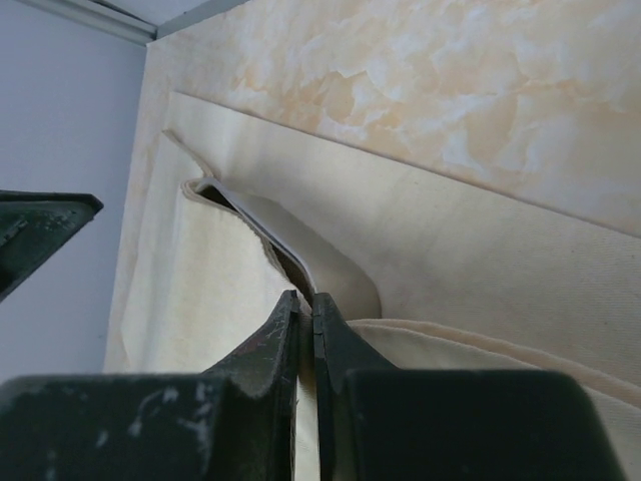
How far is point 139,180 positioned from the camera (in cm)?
54.0

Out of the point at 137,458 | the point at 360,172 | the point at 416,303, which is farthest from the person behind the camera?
the point at 360,172

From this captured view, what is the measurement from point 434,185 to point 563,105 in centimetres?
5.5

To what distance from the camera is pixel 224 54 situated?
0.35 metres

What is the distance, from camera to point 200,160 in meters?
0.37

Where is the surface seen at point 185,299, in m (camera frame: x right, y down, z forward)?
(-0.093, 0.038, 0.269)

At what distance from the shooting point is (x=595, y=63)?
12.6cm

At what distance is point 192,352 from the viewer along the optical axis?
0.27 metres

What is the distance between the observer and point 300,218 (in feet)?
0.80

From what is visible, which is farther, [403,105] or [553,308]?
[403,105]

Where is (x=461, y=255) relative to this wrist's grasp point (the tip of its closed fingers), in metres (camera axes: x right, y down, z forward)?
(0.061, -0.016, 0.010)

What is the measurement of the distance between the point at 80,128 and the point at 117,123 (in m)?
0.05

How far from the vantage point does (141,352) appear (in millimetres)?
482

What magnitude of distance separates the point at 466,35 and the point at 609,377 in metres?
0.14

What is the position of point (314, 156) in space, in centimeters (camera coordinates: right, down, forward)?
(-0.3, -5.2, 23.5)

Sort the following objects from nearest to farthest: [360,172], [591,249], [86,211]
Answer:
[591,249] < [360,172] < [86,211]

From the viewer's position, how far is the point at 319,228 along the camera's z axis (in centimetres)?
22.9

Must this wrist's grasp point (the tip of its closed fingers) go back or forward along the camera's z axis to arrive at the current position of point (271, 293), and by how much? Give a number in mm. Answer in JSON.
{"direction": "forward", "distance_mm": 42}

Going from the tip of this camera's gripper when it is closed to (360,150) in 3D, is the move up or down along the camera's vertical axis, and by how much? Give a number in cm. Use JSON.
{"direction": "up", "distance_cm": 6.9}

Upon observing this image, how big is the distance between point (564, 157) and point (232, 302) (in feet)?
0.58

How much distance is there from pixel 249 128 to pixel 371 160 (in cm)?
13.7

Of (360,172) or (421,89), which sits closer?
(421,89)

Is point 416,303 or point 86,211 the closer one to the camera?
point 416,303

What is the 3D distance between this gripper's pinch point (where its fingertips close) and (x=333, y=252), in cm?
6.0

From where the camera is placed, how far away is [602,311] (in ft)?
0.40

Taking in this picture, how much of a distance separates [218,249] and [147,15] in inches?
18.25

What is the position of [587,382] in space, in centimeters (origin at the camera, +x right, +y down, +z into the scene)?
(8.2, 4.2, 11.9)
